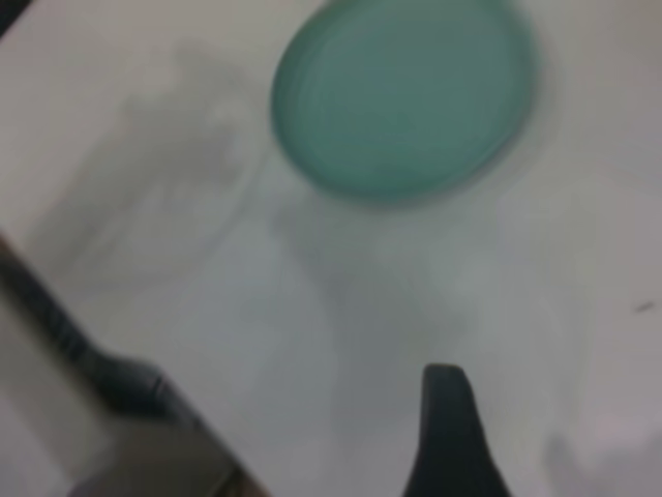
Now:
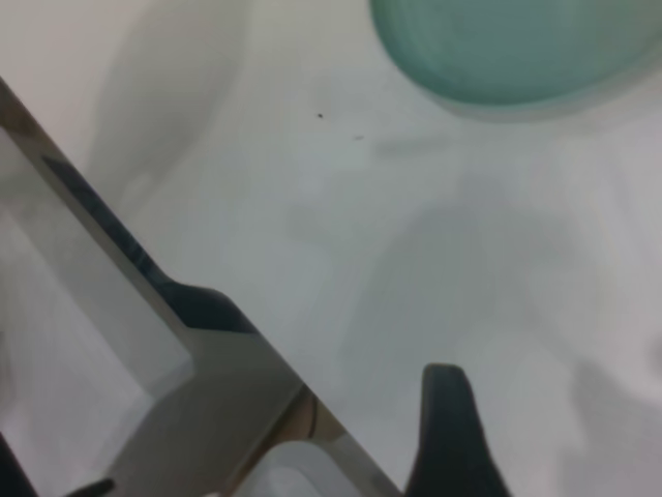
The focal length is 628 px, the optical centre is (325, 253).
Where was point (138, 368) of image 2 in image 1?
[58, 455]
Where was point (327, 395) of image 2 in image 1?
[239, 450]
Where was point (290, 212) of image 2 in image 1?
[215, 292]
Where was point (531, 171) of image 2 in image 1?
[408, 261]
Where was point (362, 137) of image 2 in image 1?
[278, 231]
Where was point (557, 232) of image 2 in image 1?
[426, 309]
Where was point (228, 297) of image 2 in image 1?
[158, 367]
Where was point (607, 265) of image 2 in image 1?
[463, 335]
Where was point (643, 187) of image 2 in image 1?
[489, 276]
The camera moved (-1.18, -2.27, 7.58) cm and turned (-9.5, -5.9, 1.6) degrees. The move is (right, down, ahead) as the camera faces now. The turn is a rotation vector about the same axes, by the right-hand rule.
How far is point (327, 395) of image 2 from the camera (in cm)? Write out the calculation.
In image 1: (239, 450)
Lens distortion: small
Without the rotation = (239, 450) rotated by (9.5, 5.9, -1.6) degrees = (310, 340)
Shift in y = 340 - 395 = -55 px
Pixels from centre = 340 - 253 = 87 px
Depth = (focal length * move down - pixels from centre * move ahead) / shift = (628 * (-2.27) - 87 * 7.58) / (-55) = (-1425.56 - 659.46) / (-55) = -2085.02 / (-55) = 37.9 cm
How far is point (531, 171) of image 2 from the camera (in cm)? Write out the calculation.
In image 1: (408, 261)
Lens distortion: small
Without the rotation = (408, 261) rotated by (9.5, 5.9, -1.6) degrees = (475, 152)
Shift in x = 475 - 531 = -56 px
Pixels from centre = 475 - 325 = 150 px
Depth = (focal length * move right - pixels from centre * move ahead) / shift = (628 * (-1.18) - 150 * 7.58) / (-56) = (-741.04 - 1137) / (-56) = -1878.04 / (-56) = 33.5 cm
